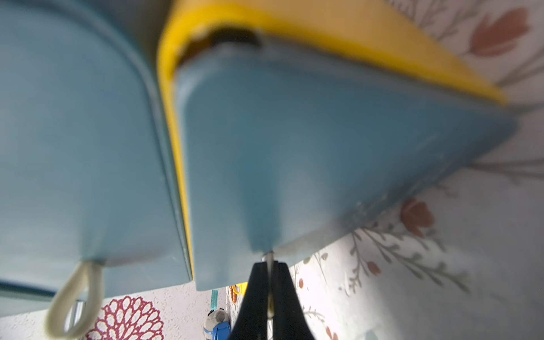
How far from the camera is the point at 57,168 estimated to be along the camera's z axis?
37 mm

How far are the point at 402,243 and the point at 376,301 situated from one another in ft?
0.100

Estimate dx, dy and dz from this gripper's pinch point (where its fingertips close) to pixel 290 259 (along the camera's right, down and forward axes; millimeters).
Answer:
(12, 0, 17)

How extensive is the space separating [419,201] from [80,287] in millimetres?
128

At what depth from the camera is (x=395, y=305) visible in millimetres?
76

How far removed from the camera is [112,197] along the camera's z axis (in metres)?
0.045

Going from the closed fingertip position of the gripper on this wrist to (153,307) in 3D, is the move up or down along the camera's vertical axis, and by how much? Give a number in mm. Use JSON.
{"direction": "down", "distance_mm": 335}

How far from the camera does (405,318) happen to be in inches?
2.83

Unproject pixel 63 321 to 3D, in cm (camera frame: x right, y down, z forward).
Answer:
(-6.9, 4.8, 6.4)

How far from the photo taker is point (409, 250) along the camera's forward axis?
0.233 ft

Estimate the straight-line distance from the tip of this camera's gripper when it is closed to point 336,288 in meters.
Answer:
0.042

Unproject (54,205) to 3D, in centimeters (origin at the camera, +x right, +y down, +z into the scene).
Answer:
(-5.0, 0.9, 4.4)

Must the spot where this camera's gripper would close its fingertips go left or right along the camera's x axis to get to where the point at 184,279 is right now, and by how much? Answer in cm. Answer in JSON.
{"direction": "left", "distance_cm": 6.0}

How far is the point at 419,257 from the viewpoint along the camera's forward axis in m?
0.068

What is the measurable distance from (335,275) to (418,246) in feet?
0.175

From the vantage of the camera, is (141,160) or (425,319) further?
(425,319)

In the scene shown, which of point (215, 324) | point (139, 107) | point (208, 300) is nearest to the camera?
point (139, 107)

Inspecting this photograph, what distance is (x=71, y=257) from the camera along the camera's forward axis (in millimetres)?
68

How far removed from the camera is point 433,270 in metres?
0.064

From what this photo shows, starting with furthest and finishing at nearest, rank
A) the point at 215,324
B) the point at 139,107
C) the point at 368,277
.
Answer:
the point at 215,324, the point at 368,277, the point at 139,107

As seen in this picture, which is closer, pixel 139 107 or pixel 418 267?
pixel 139 107

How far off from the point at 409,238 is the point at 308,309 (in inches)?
3.87

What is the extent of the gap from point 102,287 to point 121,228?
1.56 inches

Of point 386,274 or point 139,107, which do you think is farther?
point 386,274

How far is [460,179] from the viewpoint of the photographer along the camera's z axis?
0.057 metres

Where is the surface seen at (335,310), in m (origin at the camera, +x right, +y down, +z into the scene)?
(0.038, 0.077, 0.110)
